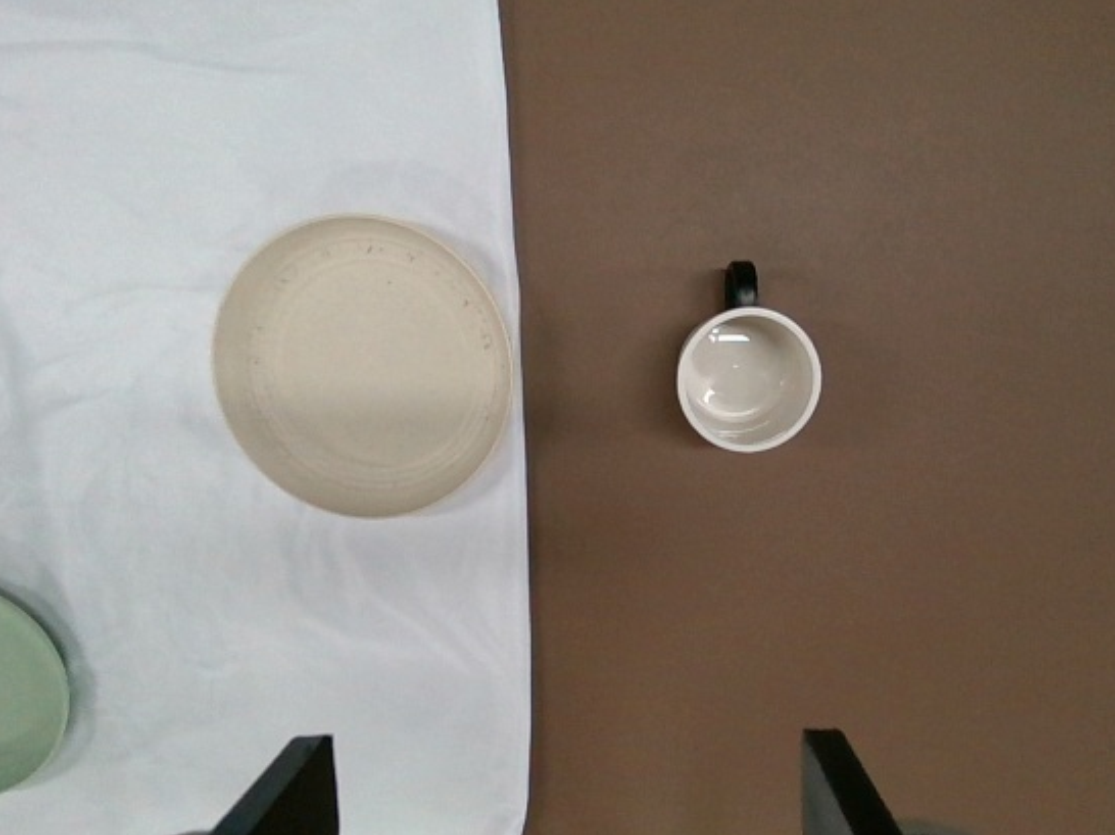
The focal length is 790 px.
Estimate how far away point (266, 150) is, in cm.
57.9
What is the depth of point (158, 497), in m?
0.639
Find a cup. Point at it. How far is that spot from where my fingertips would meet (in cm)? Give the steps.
Where the fingertips would meet: at (569, 746), depth ≈ 16.4 cm
Cup: at (750, 364), depth ≈ 59.5 cm
Forward = object depth - fingertip depth = 59.5 - 16.4 = 43.1 cm
Right of the fingertips ≈ 10.7 cm
Down from the fingertips ≈ -13.0 cm
Total distance = sqrt(forward^2 + right^2 + down^2) = sqrt(43.1^2 + 10.7^2 + (-13.0)^2) = 46.3 cm
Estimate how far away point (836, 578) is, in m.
0.636
